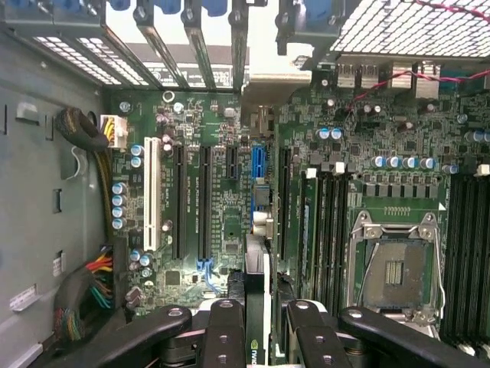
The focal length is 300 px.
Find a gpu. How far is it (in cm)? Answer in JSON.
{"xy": [257, 295], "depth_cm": 13.0}
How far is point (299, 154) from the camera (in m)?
0.241
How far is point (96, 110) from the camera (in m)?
0.224
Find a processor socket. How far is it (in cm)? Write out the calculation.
Position in the image: (398, 267)
Edge pixels: (349, 264), (440, 267)
Apparent size = √((440 − 349)² + (267 − 264)²) = 91 px
Physical size ≈ 7.8 cm
Distance = focal length × physical size ÷ apparent size = 300 × 7.8 ÷ 91 = 25.7 cm
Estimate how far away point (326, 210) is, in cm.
24.3
